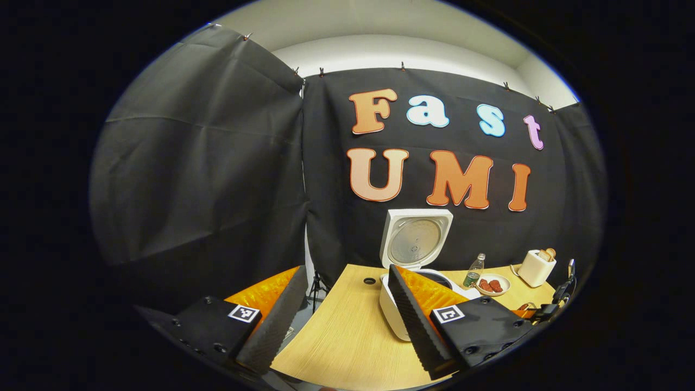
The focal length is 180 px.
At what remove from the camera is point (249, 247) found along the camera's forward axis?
639 millimetres

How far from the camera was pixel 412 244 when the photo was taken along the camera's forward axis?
1.814 feet

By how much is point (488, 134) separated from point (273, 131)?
1.17 metres

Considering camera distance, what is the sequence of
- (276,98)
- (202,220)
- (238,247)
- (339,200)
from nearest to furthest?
(202,220) → (238,247) → (276,98) → (339,200)

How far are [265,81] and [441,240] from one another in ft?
3.77

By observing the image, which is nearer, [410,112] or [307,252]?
[410,112]

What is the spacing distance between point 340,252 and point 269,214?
58.6 cm

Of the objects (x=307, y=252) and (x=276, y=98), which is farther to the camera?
(x=307, y=252)

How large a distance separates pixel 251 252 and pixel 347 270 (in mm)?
512

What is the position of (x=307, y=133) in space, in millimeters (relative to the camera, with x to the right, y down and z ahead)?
(-259, -460, 1023)

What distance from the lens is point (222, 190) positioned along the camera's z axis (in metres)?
0.52

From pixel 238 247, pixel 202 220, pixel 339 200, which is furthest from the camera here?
pixel 339 200

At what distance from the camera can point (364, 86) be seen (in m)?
0.87

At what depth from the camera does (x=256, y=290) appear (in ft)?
0.31

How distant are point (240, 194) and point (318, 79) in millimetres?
1038

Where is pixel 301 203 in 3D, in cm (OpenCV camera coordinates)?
(-29.0, 4.4, 105.8)

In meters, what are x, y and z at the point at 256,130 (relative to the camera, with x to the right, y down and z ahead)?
(-0.414, -0.342, 0.656)

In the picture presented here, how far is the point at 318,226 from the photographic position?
43.27 inches

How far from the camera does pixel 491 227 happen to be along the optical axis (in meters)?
0.71

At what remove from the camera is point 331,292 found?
0.64 meters

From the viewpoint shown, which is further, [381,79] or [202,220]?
[381,79]

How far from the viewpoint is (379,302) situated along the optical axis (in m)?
0.58

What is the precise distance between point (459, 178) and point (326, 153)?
778 mm
